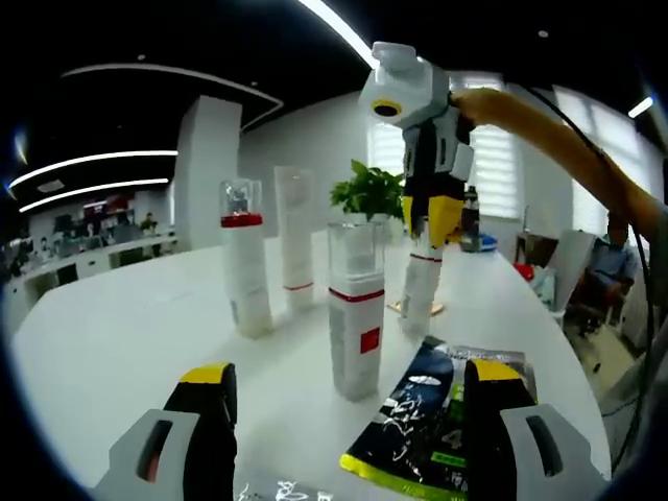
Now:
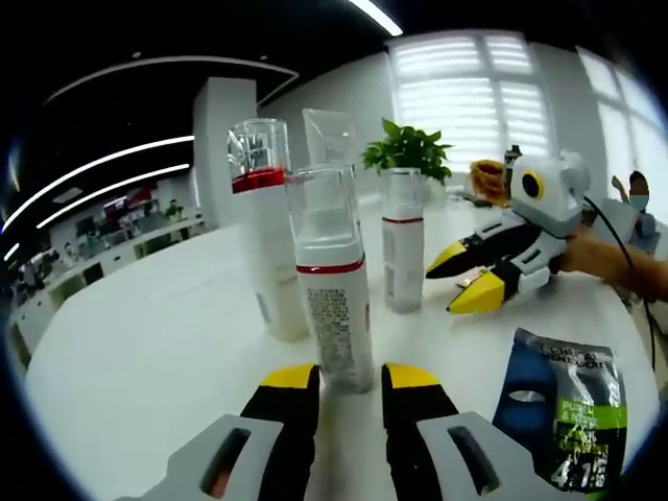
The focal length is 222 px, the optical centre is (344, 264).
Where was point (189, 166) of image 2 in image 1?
[168, 181]
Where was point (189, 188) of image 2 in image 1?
[165, 204]
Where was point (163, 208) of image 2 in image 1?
[138, 220]
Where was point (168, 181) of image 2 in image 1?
[146, 193]
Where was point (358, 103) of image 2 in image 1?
[335, 139]
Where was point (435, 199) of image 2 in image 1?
[395, 236]
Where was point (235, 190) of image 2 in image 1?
[222, 225]
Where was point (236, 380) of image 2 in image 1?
[211, 361]
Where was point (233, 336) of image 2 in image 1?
[209, 334]
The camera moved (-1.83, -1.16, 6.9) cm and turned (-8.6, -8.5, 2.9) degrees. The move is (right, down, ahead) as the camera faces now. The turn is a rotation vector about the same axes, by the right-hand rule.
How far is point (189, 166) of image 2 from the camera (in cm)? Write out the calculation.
In image 1: (168, 181)
Lens distortion: too large to triangulate
Depth ≈ 415.4 cm
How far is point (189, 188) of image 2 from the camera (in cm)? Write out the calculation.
In image 1: (165, 204)
Lens distortion: too large to triangulate
Depth ≈ 430.3 cm
